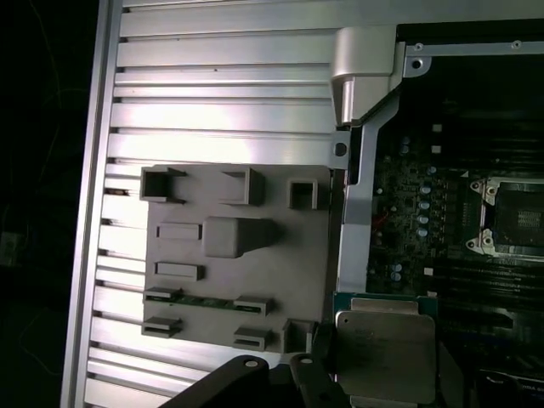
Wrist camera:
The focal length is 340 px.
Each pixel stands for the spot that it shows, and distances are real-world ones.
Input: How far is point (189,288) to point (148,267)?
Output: The distance separating point (189,288) and point (148,267) is roughly 5.2 centimetres.
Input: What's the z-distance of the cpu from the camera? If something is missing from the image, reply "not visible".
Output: The depth of the cpu is 11.9 centimetres.
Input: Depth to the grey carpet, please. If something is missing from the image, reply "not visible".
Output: not visible
